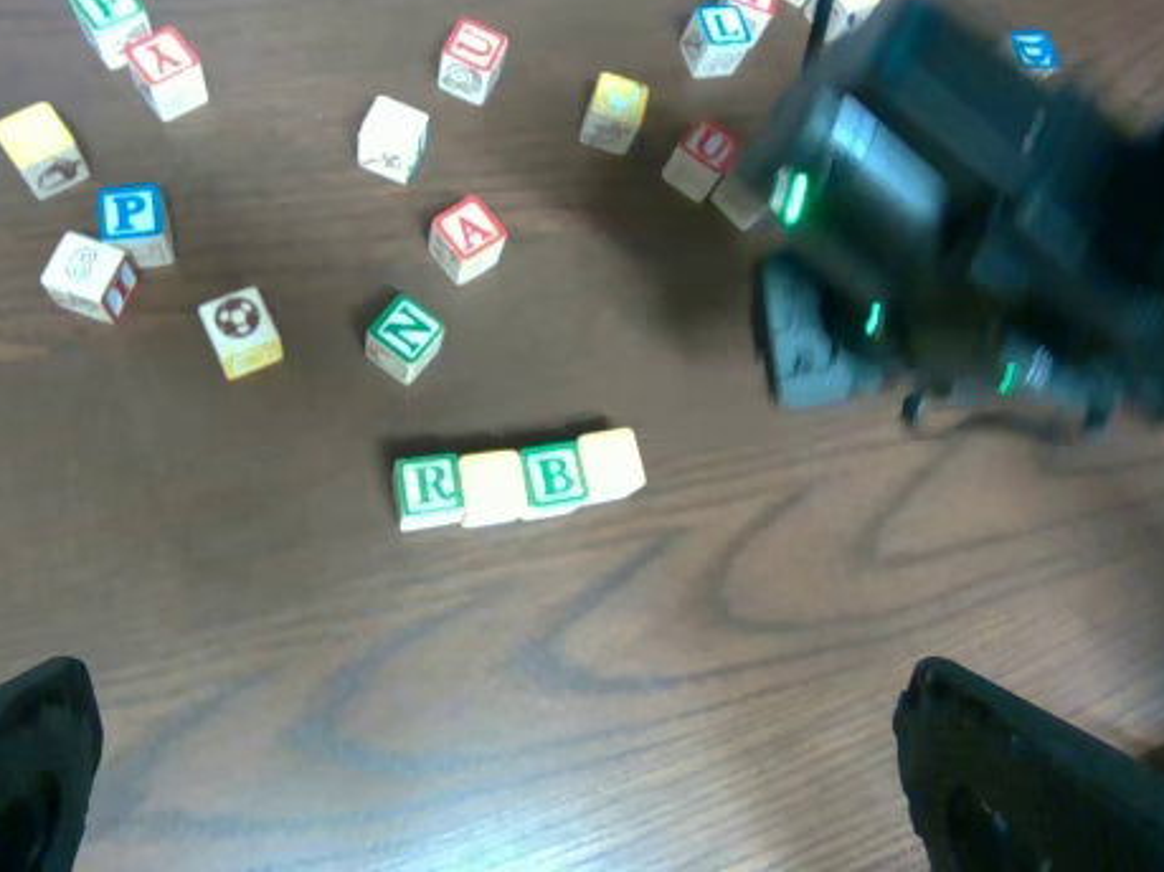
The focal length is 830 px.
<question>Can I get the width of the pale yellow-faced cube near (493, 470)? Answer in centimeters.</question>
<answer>3.0</answer>
